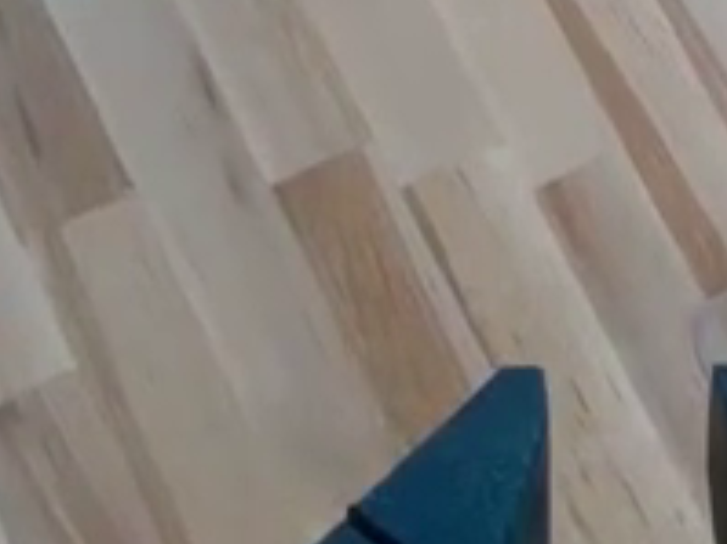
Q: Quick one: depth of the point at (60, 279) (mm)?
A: 446 millimetres
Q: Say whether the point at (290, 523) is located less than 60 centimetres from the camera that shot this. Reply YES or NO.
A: YES
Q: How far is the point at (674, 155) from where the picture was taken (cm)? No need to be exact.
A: 47 centimetres
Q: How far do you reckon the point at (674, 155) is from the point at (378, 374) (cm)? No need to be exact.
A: 15 centimetres
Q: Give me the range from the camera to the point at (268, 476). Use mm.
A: 439 millimetres
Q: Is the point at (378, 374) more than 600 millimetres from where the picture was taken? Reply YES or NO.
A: NO
